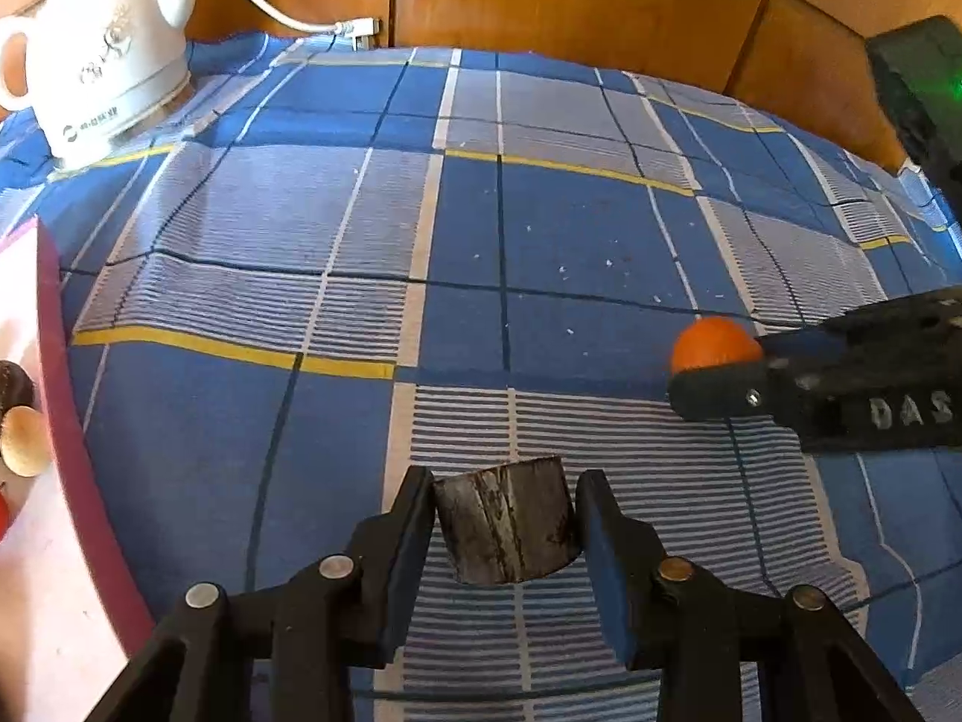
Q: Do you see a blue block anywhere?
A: no
